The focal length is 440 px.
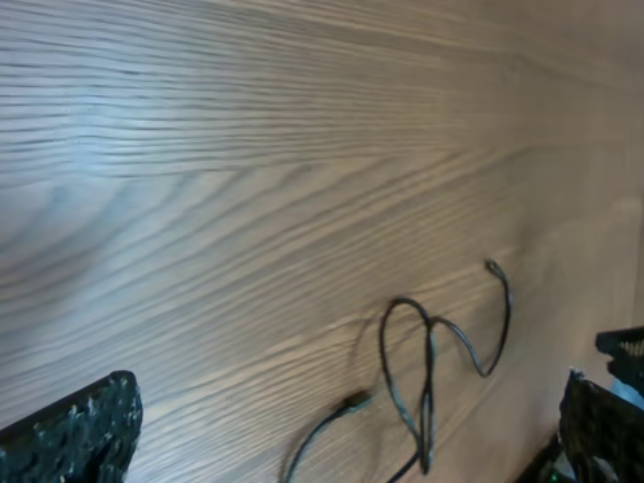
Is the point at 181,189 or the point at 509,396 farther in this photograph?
the point at 509,396

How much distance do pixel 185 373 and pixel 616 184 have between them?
80.8 cm

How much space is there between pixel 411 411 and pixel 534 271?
0.909ft

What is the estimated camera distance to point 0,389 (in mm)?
203

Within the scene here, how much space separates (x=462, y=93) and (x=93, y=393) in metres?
0.400

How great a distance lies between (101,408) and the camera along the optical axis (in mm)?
84

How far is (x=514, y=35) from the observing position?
0.450 meters

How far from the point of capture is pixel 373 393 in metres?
0.375

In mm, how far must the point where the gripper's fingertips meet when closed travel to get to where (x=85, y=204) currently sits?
176

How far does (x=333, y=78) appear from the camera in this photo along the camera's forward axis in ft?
0.985

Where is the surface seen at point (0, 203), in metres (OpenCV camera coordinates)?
(-0.136, -0.016, 0.194)

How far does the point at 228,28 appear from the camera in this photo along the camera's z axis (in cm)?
24.8

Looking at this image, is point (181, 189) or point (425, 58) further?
point (425, 58)

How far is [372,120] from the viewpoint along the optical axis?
0.330 m

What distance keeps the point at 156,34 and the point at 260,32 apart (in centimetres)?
6.3

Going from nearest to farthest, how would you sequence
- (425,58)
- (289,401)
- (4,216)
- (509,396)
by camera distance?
(4,216)
(289,401)
(425,58)
(509,396)

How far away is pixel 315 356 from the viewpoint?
12.78 inches

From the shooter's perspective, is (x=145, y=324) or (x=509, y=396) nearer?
(x=145, y=324)

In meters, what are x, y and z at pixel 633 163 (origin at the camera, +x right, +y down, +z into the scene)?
(0.617, -0.156, 0.812)

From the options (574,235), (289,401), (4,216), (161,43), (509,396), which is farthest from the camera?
(574,235)

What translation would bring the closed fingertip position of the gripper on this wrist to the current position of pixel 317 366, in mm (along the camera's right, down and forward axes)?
(-10, 60, 232)

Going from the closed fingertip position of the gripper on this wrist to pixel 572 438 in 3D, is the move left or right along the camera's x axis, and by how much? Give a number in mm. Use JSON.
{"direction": "right", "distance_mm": 46}

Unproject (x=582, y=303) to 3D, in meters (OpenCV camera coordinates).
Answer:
(0.448, 0.107, 0.712)

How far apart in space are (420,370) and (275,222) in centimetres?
22.8

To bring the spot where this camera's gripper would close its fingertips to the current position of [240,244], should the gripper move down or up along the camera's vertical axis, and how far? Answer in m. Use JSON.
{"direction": "up", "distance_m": 0.032}

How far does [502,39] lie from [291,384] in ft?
1.288

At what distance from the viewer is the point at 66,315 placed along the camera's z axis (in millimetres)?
216
